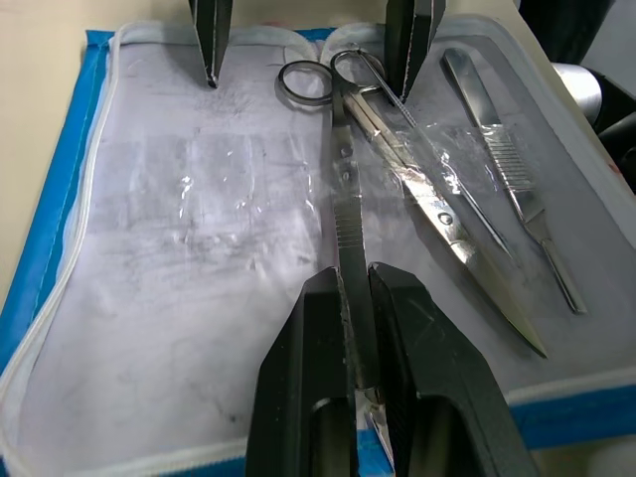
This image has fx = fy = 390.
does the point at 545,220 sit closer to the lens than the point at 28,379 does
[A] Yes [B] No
[B]
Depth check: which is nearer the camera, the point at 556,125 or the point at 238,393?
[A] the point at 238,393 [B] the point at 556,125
[A]
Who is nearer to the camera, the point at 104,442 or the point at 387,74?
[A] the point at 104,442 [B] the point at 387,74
[A]
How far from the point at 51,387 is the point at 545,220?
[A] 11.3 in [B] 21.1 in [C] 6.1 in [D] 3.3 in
[C]
